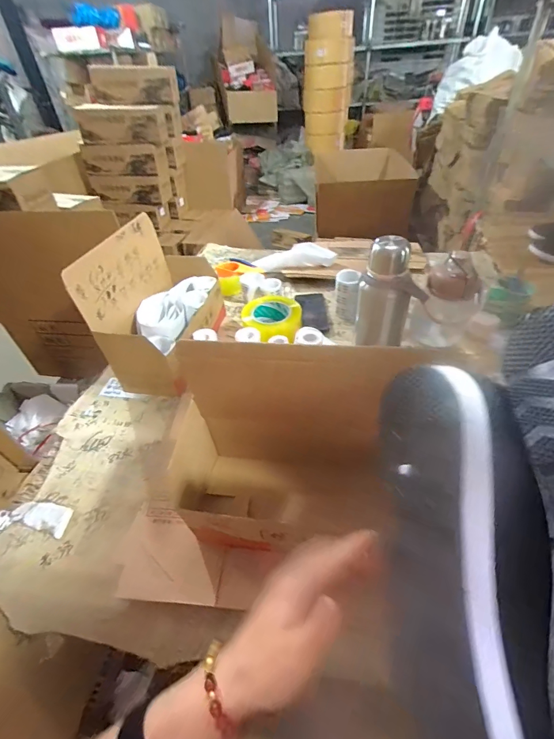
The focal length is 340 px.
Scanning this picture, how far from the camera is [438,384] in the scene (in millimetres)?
192

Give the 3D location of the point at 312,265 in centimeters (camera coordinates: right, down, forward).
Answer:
(10.4, -30.5, 100.4)

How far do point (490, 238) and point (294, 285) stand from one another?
0.692 m

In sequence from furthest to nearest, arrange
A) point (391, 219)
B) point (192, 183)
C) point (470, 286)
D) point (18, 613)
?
point (391, 219)
point (192, 183)
point (470, 286)
point (18, 613)

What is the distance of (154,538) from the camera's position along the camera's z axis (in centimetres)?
47.1

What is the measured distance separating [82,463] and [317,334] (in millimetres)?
474

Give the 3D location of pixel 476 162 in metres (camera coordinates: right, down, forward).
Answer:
(1.150, -1.193, 1.970)

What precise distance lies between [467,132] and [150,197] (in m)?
1.829

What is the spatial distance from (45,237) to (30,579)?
1038 mm

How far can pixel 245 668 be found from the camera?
232mm

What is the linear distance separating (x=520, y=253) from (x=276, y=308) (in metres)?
0.789

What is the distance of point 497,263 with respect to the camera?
102.6cm

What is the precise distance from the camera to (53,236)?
113.6 cm

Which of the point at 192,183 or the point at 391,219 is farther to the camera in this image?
the point at 391,219

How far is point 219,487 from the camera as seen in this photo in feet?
1.637

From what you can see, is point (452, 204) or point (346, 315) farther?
point (452, 204)

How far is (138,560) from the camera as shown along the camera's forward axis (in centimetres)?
45.5

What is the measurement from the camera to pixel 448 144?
2203 millimetres

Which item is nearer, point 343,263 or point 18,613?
point 18,613

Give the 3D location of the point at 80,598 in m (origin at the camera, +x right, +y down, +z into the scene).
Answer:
(-0.270, 0.315, 0.471)

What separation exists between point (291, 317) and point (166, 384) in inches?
11.76

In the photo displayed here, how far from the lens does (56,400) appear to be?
1098mm

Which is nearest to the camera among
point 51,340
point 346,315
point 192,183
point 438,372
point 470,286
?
point 438,372
